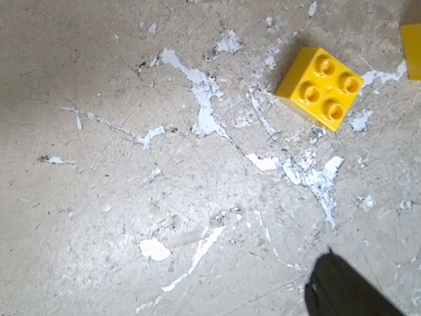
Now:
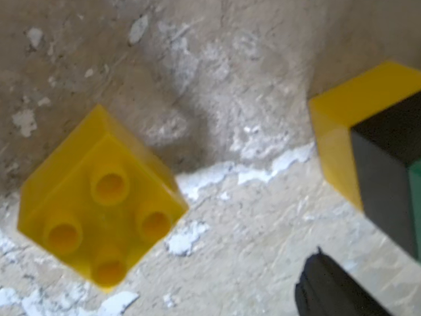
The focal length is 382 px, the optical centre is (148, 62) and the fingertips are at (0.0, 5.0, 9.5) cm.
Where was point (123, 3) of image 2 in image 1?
out of view
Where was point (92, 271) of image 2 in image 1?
[328, 115]
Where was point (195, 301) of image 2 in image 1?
[377, 163]
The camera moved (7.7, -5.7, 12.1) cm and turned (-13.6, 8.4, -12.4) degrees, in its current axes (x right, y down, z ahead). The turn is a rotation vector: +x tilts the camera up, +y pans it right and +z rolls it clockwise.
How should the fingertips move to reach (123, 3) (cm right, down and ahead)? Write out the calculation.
Match in image 1: out of view, so can't triangulate
Estimated depth: about 10.3 cm
Right of the camera = (x - centre x) * depth / focal length = (123 - 148) * 10.3 / 382 = -0.7 cm
Down from the camera = (y - centre y) * depth / focal length = (3 - 62) * 10.3 / 382 = -1.6 cm
Offset = (right, down, depth) - fingertips = (-0.7, -1.6, 10.3) - (0.0, 5.0, 9.5) = (-0.7, -6.6, 0.8) cm
Between the fingers? no
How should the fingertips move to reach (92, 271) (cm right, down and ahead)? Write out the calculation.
Match in image 1: (328, 115)
Lens distortion: small
Corrected for the turn = (328, 115) rotated by (13.6, -8.4, 12.4) degrees = (257, 53)
Shift in y = 53 - 271 = -218 px
Pixels from centre = 53 - 62 = -9 px
Depth = (focal length * move down - pixels from centre * move ahead) / shift = (382 * (-5.7) - (-9) * 12.1) / (-218) = (-2177.4 - (-108.9)) / (-218) = -2068.5 / (-218) = 9.5 cm
Right of the camera: about -1.4 cm
Down from the camera: about 4.9 cm
Offset = (right, down, depth) - fingertips = (-1.4, 4.9, 9.5) - (0.0, 5.0, 9.5) = (-1.4, -0.1, 0.0) cm
Between the fingers? yes
